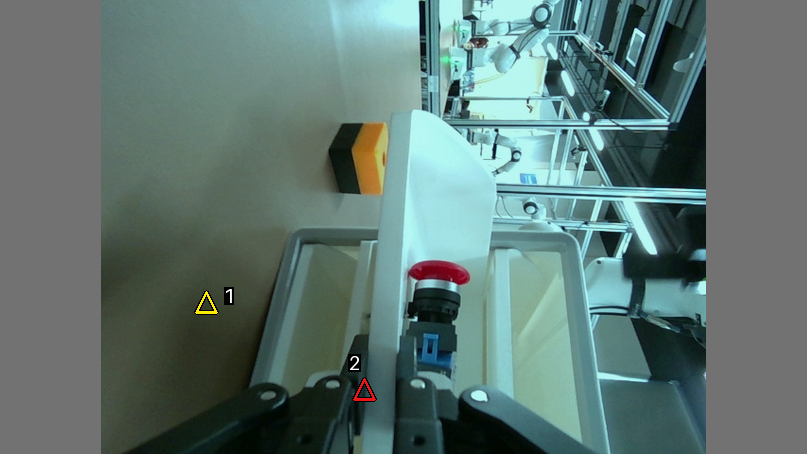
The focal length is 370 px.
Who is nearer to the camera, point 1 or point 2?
point 2
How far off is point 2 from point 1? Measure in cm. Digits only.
18.4
